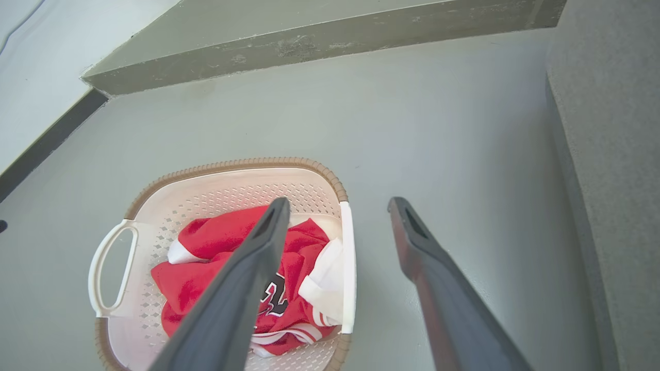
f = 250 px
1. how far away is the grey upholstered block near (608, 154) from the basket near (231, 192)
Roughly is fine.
16in
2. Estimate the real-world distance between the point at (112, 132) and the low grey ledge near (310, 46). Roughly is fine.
About 21in apart.
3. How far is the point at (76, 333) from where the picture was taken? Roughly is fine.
Approximately 15in.
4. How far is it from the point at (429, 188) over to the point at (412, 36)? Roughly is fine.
11in or so.
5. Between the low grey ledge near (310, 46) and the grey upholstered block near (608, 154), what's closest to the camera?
The grey upholstered block, by the look of it.
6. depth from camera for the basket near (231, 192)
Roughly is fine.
Somewhere near 13in.
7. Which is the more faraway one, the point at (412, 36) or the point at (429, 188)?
I think the point at (412, 36).
